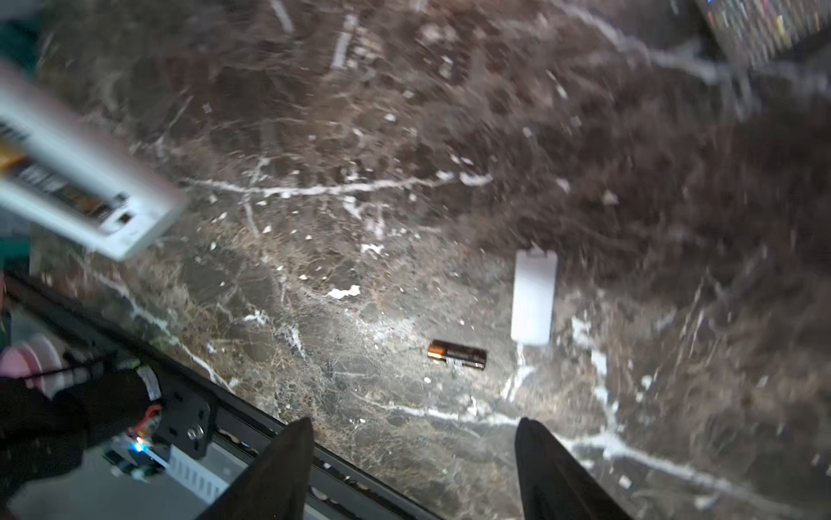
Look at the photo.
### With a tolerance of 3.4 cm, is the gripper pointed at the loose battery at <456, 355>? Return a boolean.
false

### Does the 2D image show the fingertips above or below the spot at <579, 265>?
below

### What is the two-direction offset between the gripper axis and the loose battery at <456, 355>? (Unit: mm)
right by 36 mm and down by 67 mm

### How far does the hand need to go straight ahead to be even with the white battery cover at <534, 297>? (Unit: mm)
approx. 104 mm

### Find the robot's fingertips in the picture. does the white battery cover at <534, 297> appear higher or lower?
higher

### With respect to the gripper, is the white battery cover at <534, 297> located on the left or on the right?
right

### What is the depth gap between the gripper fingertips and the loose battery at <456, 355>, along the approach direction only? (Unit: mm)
approx. 109 mm

